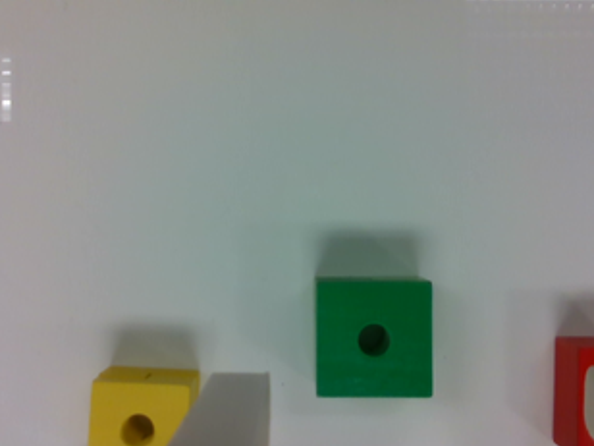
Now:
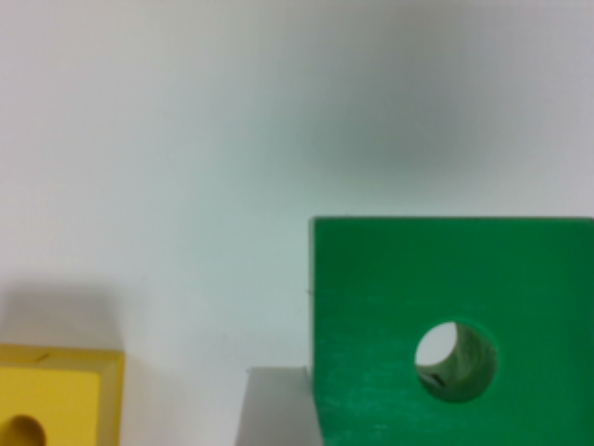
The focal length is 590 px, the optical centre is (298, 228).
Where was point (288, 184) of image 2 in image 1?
[308, 253]
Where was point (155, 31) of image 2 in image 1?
[217, 153]
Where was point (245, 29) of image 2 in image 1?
[278, 150]
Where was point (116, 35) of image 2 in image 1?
[192, 156]
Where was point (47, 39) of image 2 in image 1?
[145, 160]
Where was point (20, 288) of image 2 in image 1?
[128, 328]
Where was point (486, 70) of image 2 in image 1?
[443, 174]
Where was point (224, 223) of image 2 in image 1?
[265, 280]
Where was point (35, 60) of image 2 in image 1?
[137, 174]
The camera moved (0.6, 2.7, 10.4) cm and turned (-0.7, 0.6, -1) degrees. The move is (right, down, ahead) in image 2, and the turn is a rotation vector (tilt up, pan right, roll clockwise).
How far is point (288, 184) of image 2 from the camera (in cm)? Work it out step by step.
Match in image 1: (308, 253)
Lens distortion: small
Without the rotation = (308, 253) rotated by (0.7, -0.6, 1) degrees = (301, 246)
Parallax in y = 246 - 184 = 62 px
Pixels from centre = 246 - 228 = 18 px
Depth = (focal length * move down - pixels from centre * move ahead) / parallax = (590 * 2.7 - 18 * 10.4) / 62 = (1593 - 187.2) / 62 = 1405.8 / 62 = 22.7 cm
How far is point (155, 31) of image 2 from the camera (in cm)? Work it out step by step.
Match in image 1: (217, 153)
Lens distortion: small
Without the rotation = (217, 153) rotated by (0.7, -0.6, 1) degrees = (212, 144)
Parallax in y = 144 - 31 = 113 px
Pixels from centre = 144 - 228 = -84 px
Depth = (focal length * move down - pixels from centre * move ahead) / parallax = (590 * 2.7 - (-84) * 10.4) / 113 = (1593 - (-873.6)) / 113 = 2466.6 / 113 = 21.8 cm
